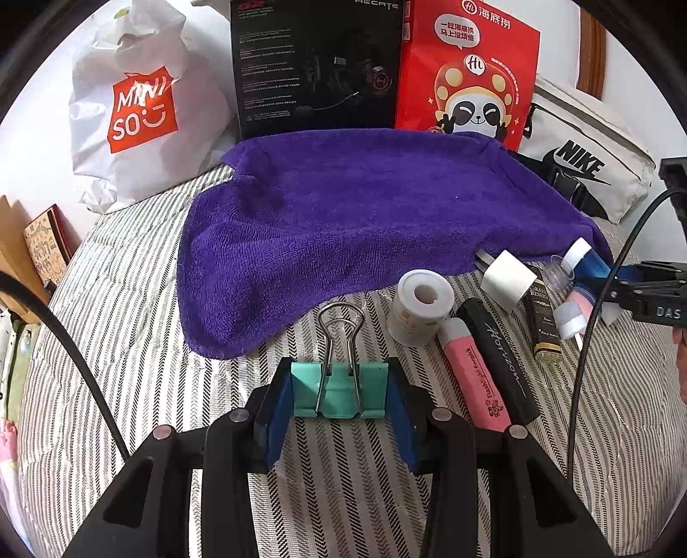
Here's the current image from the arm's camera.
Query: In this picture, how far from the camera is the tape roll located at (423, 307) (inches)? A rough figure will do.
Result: Roughly 5 in.
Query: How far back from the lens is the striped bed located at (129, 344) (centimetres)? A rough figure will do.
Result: Roughly 13 cm.
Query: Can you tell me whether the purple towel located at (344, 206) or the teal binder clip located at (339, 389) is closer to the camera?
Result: The teal binder clip.
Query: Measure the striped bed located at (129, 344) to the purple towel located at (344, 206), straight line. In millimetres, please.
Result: Roughly 192 mm.
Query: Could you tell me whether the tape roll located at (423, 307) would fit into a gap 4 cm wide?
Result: Yes.
